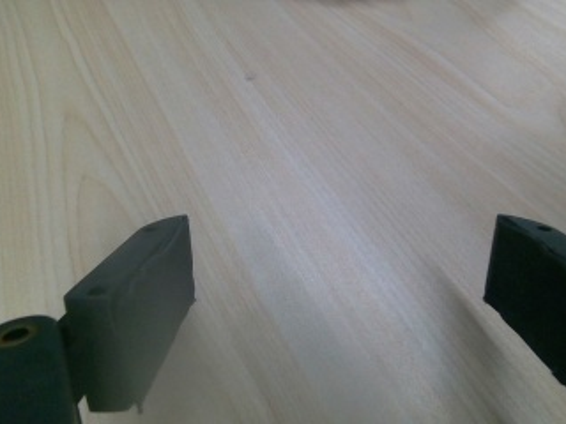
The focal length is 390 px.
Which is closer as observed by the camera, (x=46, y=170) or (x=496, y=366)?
(x=496, y=366)

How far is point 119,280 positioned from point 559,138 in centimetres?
15.7

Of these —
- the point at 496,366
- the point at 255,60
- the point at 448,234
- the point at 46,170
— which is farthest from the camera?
the point at 255,60

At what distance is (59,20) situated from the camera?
0.22m

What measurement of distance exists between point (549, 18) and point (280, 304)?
190mm

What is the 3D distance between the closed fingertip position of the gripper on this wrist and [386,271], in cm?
2.3

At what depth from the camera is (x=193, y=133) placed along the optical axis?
162 mm

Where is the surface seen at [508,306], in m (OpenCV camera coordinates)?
(0.049, 0.021, 0.081)

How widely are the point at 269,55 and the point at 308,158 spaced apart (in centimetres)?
6.9

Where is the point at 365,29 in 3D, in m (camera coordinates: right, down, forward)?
(0.041, -0.092, 0.190)

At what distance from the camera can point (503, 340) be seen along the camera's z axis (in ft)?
0.34

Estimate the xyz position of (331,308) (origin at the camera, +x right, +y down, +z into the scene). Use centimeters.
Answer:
(1.5, 2.9, 11.5)

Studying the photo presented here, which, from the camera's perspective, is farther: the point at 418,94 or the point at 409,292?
the point at 418,94

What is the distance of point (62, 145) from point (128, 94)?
3.7 cm

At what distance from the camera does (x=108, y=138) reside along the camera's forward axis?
16.6 centimetres

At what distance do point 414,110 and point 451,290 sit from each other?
78 millimetres

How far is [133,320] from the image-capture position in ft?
0.22

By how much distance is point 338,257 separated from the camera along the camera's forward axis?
0.12 metres

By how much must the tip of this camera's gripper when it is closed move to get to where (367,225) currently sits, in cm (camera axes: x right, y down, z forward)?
(1.3, -0.2, 1.8)

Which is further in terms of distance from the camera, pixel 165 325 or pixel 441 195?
pixel 441 195

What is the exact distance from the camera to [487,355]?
0.10m

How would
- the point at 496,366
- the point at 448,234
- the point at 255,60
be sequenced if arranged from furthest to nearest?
1. the point at 255,60
2. the point at 448,234
3. the point at 496,366

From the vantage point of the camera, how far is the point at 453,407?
0.10 metres

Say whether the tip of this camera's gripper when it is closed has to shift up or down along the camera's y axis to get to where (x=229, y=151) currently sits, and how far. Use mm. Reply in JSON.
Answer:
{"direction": "up", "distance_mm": 31}

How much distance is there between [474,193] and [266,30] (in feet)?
0.43

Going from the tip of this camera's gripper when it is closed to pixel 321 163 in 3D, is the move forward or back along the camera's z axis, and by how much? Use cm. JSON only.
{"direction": "forward", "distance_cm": 3.4}

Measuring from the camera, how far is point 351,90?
166 millimetres
